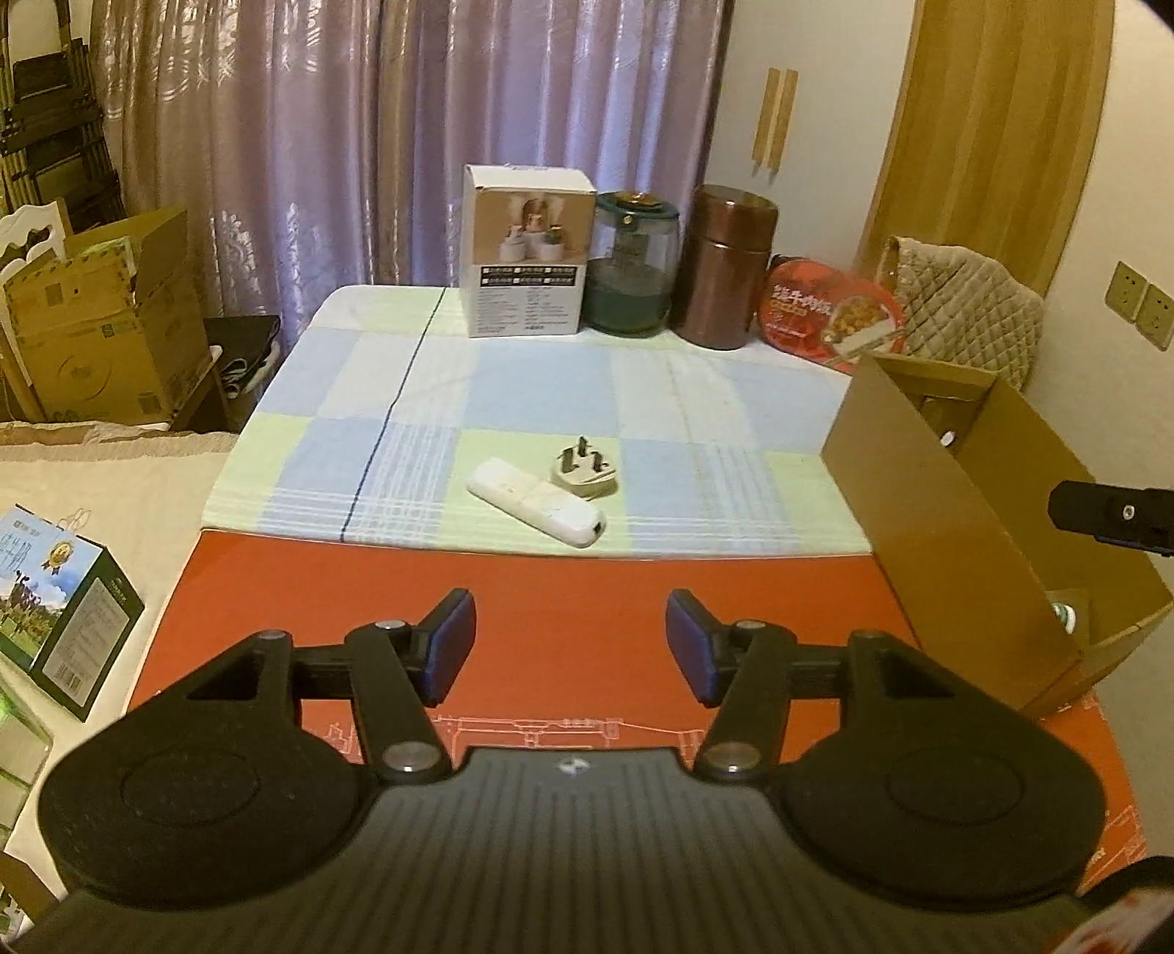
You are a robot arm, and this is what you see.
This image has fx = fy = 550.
Hey, how wide's the white remote?

39 mm

Need to know how long the white remote is before moving on.

116 mm

